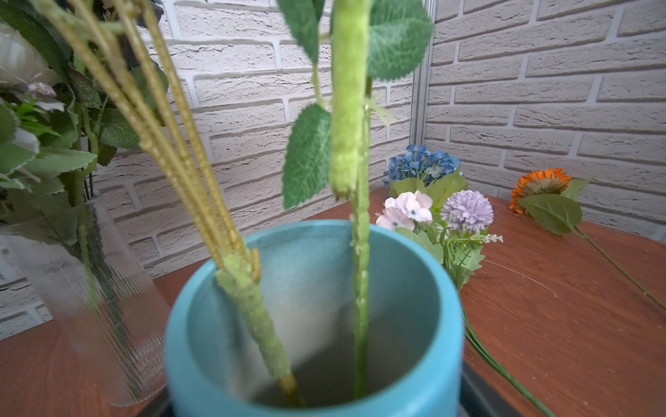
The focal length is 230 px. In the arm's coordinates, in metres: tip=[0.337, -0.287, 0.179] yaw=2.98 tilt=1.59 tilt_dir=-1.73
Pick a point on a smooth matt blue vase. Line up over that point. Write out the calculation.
Smooth matt blue vase: at (406, 390)
Where the gripper would land: below the picture
Error right in the picture ≈ 0.019 m
Error up in the picture ≈ -0.035 m, ignoring height (the point only appears above the landing spot because of the viewpoint)
Picture right, in the arm's axes = (cos(yaw), sin(yaw)) = (cos(2.98), sin(2.98)) = (-0.987, 0.161)
Picture up, in the arm's axes = (-sin(yaw), cos(yaw)) = (-0.161, -0.987)
Move = error right × picture right + error up × picture up = 0.019 × (-0.987, 0.161) + (-0.035) × (-0.161, -0.987) = (-0.013, 0.038) m
Target = tip + move = (0.337, -0.287) + (-0.013, 0.038) = (0.324, -0.249) m
Length of the move = √((-0.013)² + 0.038²) = 0.040 m
Lined up before the move (within 0.02 m)? 0.040 ≥ 0.02, so no
